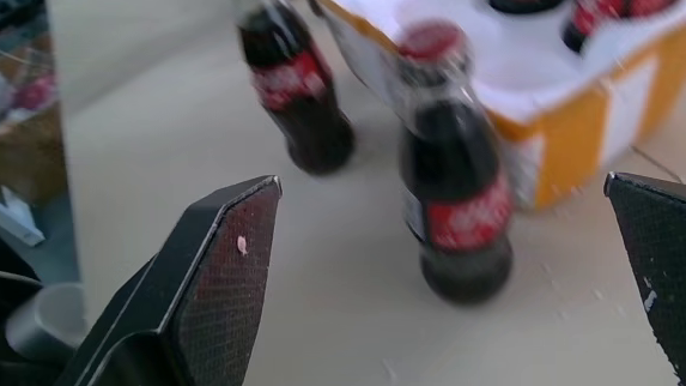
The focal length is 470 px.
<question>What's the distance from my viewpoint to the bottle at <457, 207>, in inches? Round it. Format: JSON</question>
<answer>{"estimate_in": 8}</answer>
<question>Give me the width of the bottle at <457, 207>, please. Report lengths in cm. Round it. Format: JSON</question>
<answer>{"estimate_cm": 4}</answer>
